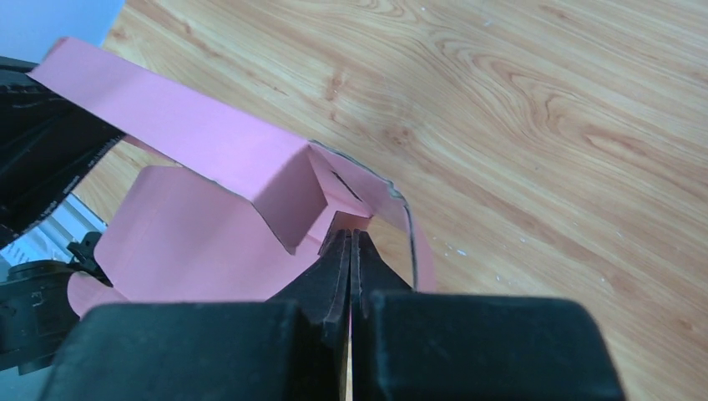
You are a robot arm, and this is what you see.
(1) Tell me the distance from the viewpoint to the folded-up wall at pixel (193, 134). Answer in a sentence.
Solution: The folded-up wall at pixel (193, 134) appears at a camera distance of 10.1 cm.
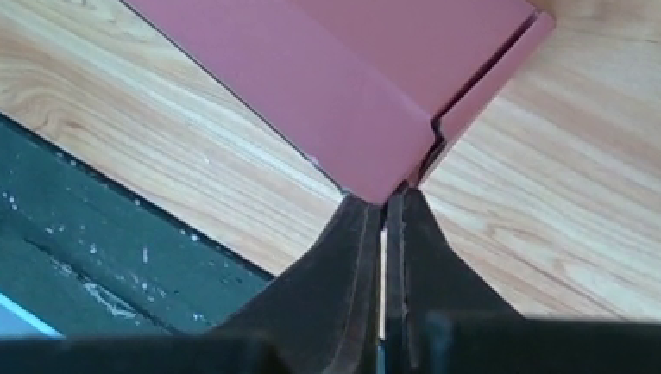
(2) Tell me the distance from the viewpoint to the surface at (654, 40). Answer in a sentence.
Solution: The surface at (654, 40) appears at a camera distance of 19.0 cm.
